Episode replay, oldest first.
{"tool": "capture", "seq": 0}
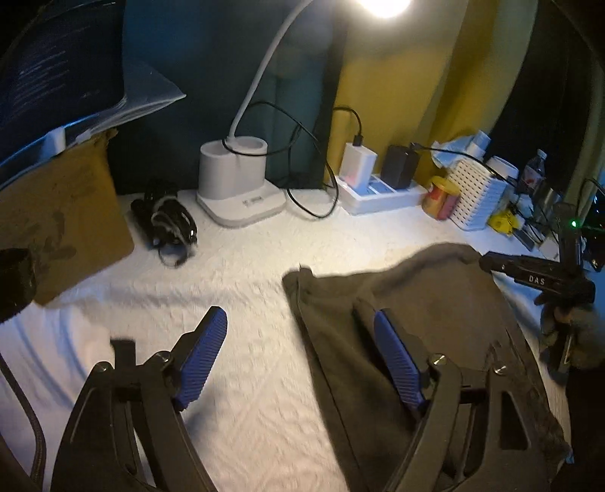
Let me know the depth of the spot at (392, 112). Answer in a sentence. That's 27.6 centimetres.
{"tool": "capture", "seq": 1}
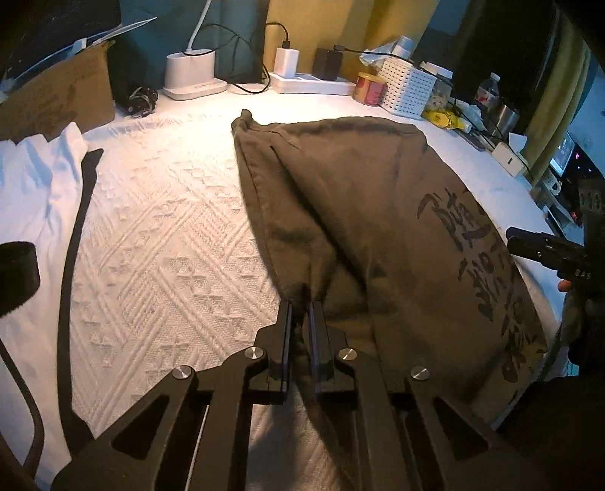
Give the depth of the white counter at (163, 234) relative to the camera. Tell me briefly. 14.0 centimetres.
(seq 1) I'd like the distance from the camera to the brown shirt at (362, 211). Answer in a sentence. It's about 16.6 centimetres away.
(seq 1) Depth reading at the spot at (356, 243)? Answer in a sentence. It's about 14.4 centimetres away.
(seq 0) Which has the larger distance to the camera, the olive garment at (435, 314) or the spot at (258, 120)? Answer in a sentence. The spot at (258, 120) is further.
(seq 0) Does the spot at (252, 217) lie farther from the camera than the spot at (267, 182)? No
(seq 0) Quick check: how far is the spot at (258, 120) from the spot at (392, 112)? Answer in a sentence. It's about 19.1 centimetres.
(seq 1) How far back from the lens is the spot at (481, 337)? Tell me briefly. Looks like 12.1 centimetres.
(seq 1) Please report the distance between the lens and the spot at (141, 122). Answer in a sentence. The camera is 20.8 centimetres from the spot at (141, 122).
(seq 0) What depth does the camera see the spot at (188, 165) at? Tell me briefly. Approximately 26.8 centimetres.
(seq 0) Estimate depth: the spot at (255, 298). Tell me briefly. 19.5 centimetres or so.
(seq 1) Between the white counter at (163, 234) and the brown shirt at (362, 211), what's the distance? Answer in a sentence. My estimate is 14.4 centimetres.
